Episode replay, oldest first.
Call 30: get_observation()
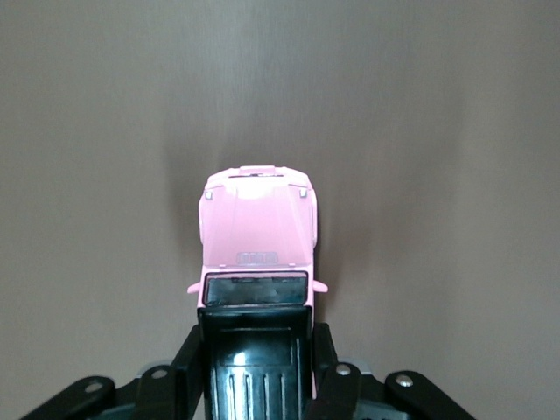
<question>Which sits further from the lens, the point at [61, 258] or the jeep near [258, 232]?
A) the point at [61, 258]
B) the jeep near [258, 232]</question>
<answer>A</answer>
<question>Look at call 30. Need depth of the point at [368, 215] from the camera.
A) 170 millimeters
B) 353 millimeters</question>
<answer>A</answer>
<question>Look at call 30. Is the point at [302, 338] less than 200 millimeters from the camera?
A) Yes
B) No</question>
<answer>A</answer>
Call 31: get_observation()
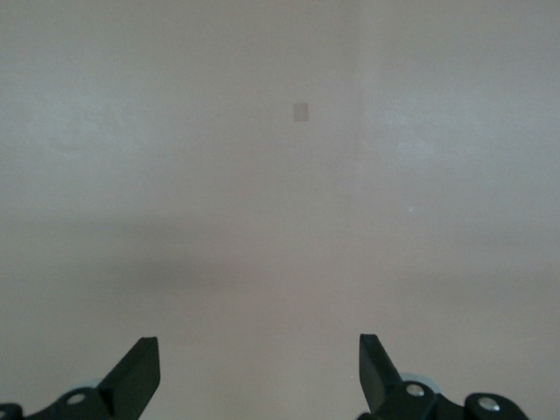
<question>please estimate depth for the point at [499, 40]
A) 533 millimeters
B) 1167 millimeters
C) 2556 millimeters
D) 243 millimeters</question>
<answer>A</answer>
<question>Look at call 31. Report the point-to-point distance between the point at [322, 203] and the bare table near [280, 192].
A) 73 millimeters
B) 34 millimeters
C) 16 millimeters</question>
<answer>A</answer>
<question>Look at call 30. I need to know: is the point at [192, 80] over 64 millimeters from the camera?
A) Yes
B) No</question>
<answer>A</answer>
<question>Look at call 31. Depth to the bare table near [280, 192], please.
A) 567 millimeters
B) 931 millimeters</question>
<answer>A</answer>
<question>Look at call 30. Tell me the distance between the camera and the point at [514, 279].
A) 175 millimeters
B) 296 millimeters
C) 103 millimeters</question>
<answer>A</answer>
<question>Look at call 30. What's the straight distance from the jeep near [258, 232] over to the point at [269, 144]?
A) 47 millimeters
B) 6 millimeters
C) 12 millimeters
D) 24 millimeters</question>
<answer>A</answer>
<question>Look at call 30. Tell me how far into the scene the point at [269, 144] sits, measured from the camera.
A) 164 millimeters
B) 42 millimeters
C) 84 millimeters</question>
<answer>A</answer>
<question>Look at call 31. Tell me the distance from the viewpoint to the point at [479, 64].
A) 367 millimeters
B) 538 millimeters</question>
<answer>B</answer>
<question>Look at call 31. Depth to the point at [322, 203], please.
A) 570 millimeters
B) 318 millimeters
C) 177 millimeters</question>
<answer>A</answer>
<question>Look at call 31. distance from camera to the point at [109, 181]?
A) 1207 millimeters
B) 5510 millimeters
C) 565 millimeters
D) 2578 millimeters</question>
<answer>C</answer>
